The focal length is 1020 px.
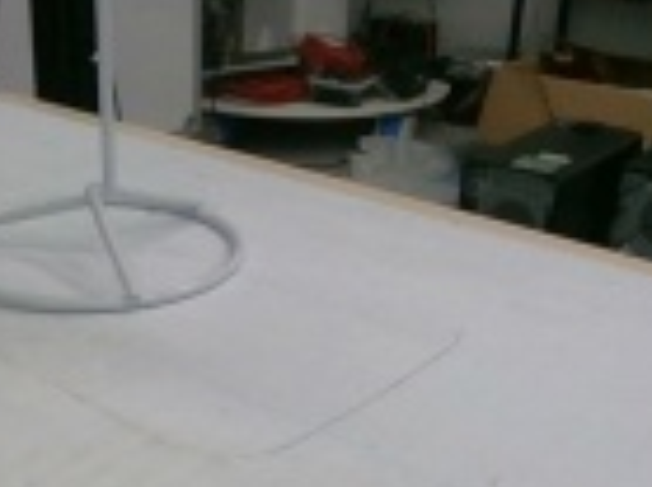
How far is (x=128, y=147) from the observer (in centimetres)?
62.0

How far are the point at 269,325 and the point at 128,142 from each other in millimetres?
275

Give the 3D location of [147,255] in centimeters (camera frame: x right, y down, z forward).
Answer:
(-8.1, 0.6, 45.5)

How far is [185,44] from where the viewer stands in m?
2.568

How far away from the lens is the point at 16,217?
486 millimetres

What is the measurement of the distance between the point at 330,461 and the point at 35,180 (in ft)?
1.032

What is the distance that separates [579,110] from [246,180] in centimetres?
219.9

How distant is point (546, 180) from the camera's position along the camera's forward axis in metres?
1.656

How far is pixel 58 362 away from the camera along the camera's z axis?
1.147 ft

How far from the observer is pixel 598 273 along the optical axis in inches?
17.87

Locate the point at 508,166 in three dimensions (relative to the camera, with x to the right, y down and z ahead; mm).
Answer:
(288, -121, 1698)

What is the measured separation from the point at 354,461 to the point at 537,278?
0.173 metres

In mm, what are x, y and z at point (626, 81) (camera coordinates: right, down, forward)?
(765, -412, 2780)

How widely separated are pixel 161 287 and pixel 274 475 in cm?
14.4

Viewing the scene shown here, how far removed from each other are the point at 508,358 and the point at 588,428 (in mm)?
51

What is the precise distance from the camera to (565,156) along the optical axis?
1747 millimetres

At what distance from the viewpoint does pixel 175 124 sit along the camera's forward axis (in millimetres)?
2671

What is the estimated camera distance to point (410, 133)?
10.586ft
